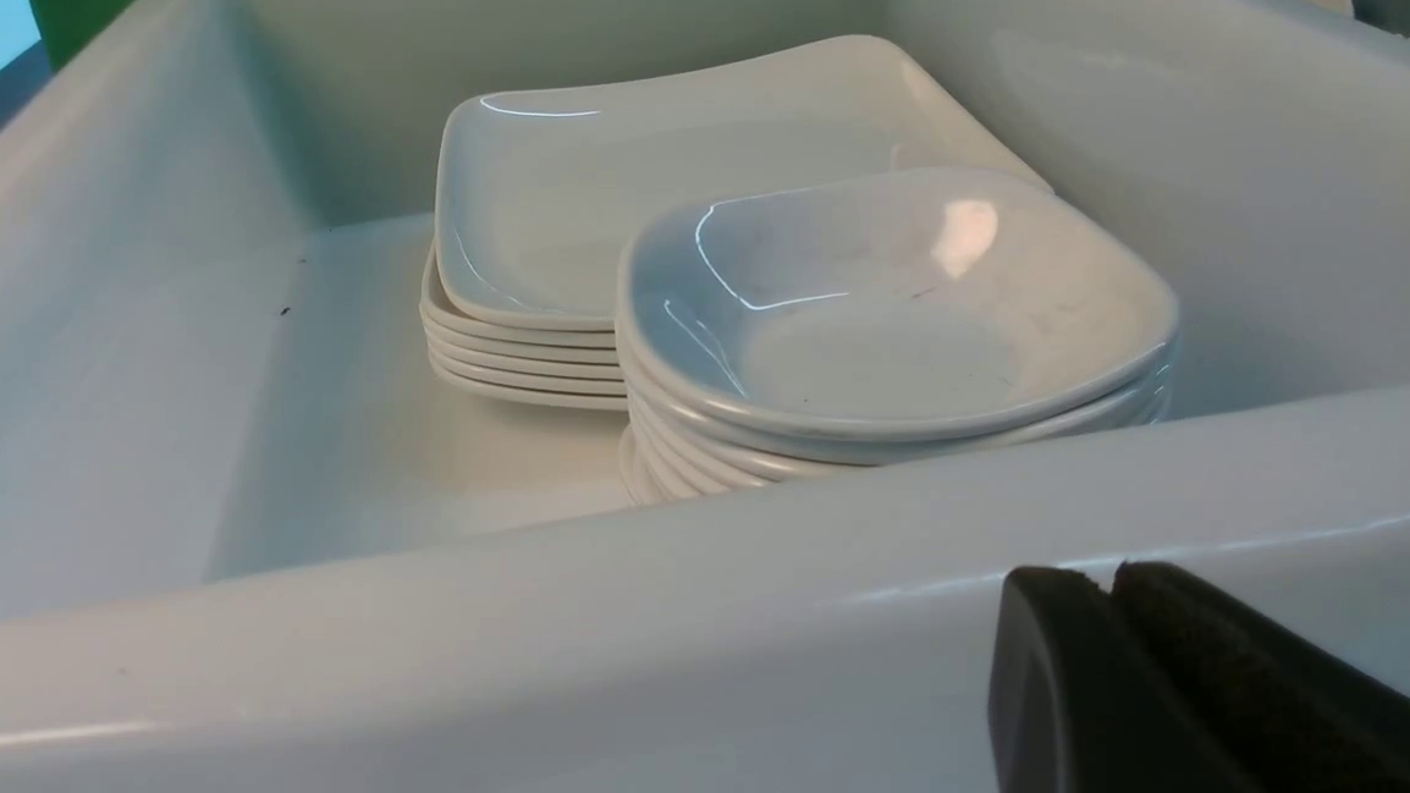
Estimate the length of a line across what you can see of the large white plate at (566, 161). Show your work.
True size ~ 23.2 cm
Edges: (436, 231), (996, 138)
Size in the image = sqrt((996 - 436)**2 + (231 - 138)**2) = 568 px
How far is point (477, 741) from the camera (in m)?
0.14
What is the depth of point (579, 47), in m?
0.58
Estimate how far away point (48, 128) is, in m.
0.36
